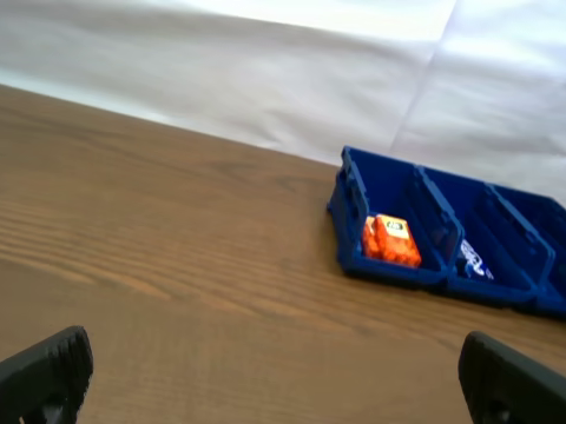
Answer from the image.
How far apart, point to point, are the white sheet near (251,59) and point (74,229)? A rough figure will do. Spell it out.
three hundred twenty-seven millimetres
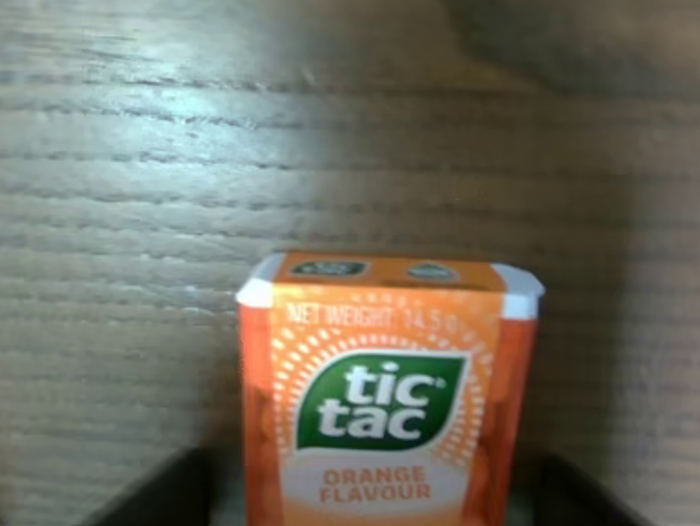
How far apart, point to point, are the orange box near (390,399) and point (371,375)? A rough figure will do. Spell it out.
four millimetres
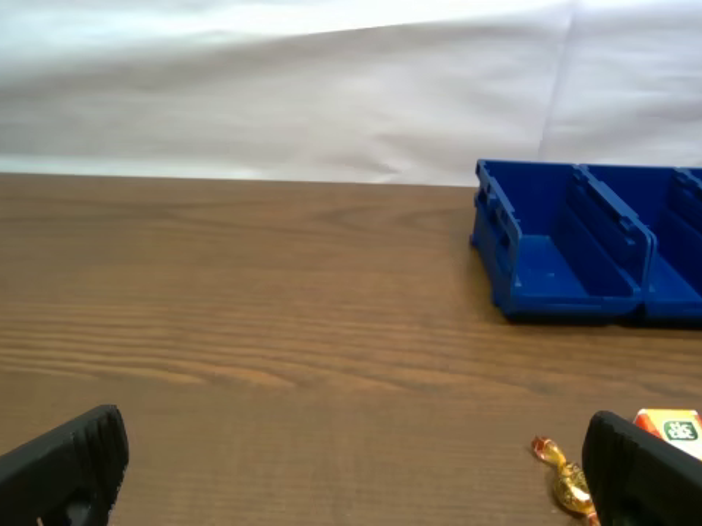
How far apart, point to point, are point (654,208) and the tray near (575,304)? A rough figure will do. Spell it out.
one hundred eighty-five millimetres
